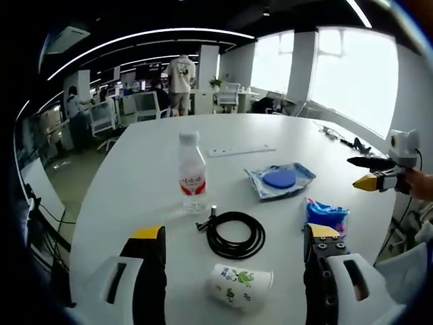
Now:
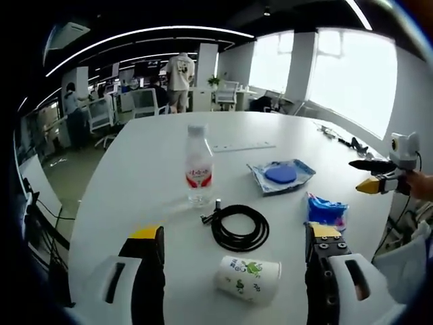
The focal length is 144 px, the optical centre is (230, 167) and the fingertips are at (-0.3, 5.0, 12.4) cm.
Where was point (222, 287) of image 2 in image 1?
[213, 295]
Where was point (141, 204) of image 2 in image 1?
[139, 209]
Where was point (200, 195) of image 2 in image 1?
[195, 202]
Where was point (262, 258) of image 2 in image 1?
[255, 267]
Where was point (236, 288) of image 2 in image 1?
[226, 297]
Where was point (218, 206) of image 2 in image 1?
[213, 212]
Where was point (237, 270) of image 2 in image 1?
[228, 279]
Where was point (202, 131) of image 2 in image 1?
[194, 139]
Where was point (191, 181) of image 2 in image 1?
[185, 188]
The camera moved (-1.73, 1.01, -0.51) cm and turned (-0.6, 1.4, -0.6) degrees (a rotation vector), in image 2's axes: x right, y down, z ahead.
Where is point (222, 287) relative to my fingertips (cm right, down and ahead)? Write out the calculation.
Match in image 1: (213, 295)
Lens distortion: too large to triangulate
Depth ≈ 14.1 cm
Right of the camera ≈ -1.0 cm
Down from the camera ≈ 16.1 cm
From the fingertips = (right, down, depth) − fingertips = (-1.0, 16.1, 14.1) − (-0.3, 5.0, 12.4) = (-0.7, 11.1, 1.7) cm
Would the fingertips close on that exact spot? no
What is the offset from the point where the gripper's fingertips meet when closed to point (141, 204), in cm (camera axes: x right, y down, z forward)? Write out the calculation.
Match in image 1: (139, 209)
Lens distortion: too large to triangulate
Depth ≈ 27.6 cm
Right of the camera ≈ -20.7 cm
Down from the camera ≈ 8.7 cm
From the fingertips = (right, down, depth) − fingertips = (-20.7, 8.7, 27.6) − (-0.3, 5.0, 12.4) = (-20.4, 3.7, 15.2) cm
Would the fingertips close on that exact spot? no
